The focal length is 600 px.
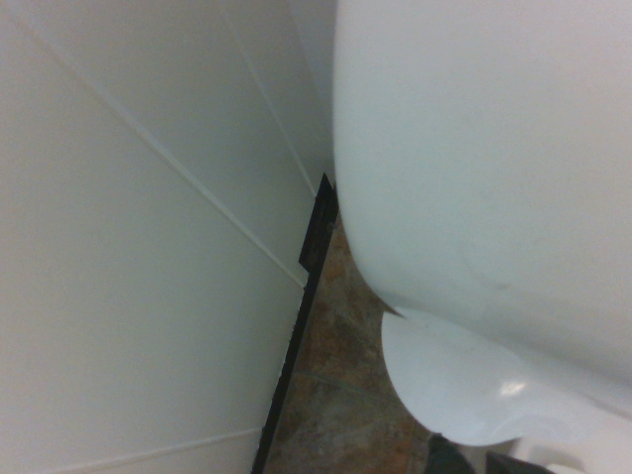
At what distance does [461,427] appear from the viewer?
6.82 inches

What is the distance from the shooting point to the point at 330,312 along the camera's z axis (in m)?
0.911

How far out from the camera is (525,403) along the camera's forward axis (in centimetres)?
17.0

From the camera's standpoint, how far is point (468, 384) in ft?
0.566

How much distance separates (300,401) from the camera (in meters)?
0.882

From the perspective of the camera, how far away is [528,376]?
0.544ft

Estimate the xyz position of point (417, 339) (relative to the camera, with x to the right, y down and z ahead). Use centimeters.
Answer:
(3.0, 3.0, 17.7)

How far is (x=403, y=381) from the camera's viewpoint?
0.180 meters

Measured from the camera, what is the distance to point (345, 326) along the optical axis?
90.2 centimetres

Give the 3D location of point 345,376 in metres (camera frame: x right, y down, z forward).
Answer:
(0.043, 0.204, 0.881)

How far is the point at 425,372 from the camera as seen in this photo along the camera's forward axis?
0.177 meters
